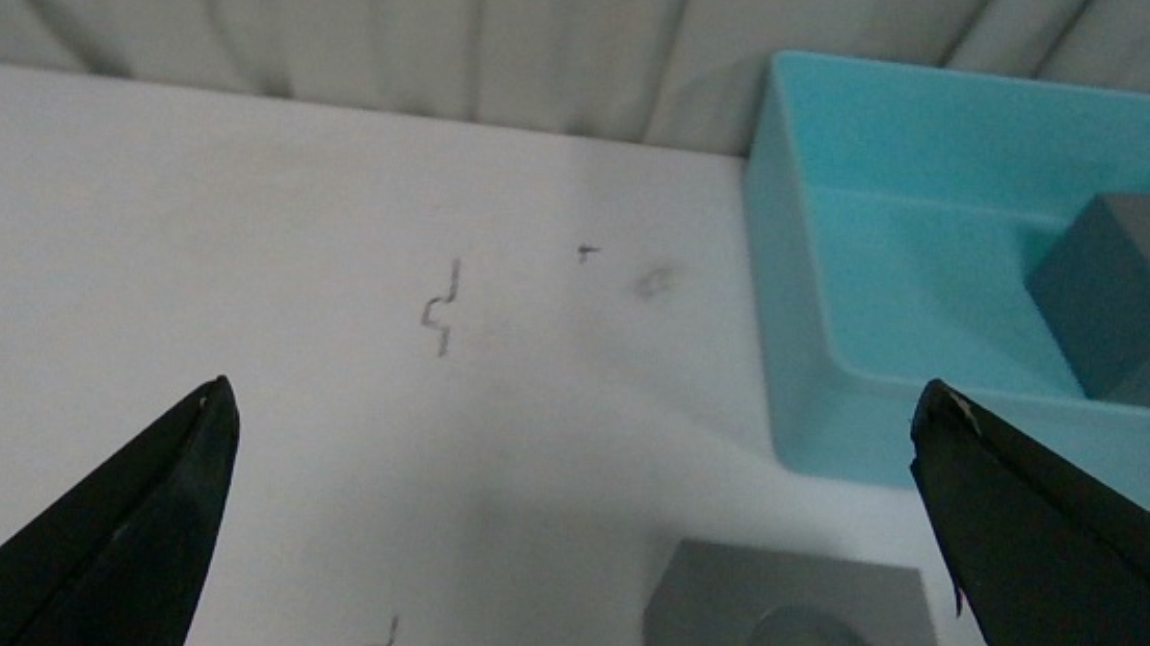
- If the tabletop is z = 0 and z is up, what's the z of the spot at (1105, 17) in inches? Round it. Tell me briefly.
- Its height is 5 inches.
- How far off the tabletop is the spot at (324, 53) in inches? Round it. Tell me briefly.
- Its height is 2 inches.
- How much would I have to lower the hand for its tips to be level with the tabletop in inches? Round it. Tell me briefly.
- I'd estimate 12 inches.
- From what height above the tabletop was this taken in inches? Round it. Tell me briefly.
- It's 15 inches up.
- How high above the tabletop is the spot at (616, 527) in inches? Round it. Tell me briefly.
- It's 0 inches up.
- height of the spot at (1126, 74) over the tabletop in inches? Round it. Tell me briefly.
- Its height is 4 inches.
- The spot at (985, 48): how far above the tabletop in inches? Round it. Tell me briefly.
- Its height is 4 inches.
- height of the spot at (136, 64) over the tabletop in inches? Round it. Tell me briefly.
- Its height is 1 inch.
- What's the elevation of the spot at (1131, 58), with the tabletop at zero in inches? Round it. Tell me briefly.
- Its height is 5 inches.
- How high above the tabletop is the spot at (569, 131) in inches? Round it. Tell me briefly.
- It's 0 inches up.
